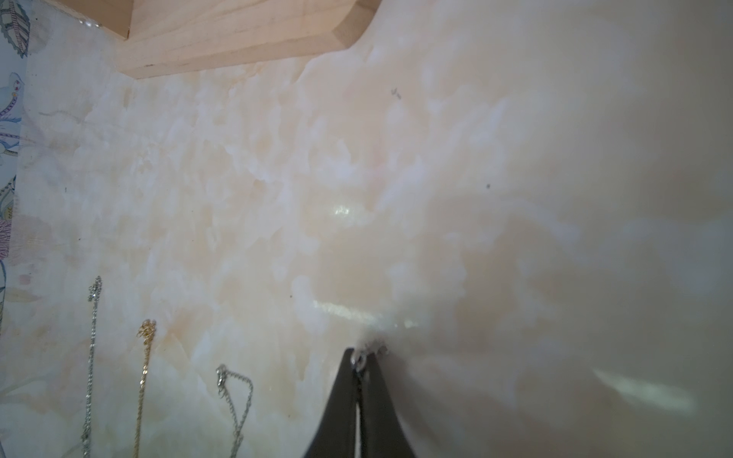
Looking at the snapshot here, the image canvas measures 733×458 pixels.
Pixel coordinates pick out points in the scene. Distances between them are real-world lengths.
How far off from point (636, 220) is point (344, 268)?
89 millimetres

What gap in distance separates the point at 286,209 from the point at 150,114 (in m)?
0.169

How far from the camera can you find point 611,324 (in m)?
0.066

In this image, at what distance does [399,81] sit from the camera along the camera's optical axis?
0.099m

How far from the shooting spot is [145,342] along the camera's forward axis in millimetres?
186

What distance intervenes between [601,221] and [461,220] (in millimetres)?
35

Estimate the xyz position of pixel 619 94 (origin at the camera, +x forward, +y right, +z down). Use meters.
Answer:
(0.068, 0.069, -0.031)

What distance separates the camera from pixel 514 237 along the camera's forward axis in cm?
7.8

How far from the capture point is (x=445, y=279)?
0.087m

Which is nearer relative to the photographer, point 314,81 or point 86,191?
point 314,81

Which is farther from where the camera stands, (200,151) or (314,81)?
(200,151)

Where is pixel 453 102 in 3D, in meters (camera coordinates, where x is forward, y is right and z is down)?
(0.089, 0.033, -0.038)

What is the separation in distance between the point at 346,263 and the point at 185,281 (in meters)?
0.124

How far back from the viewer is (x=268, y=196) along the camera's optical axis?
0.432 ft

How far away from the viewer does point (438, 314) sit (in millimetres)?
88

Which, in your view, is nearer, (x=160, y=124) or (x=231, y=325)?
(x=231, y=325)

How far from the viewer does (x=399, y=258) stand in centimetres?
9.5

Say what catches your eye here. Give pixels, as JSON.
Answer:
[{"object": "looped silver chain", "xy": [238, 400]}, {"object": "gold chain", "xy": [144, 376]}]
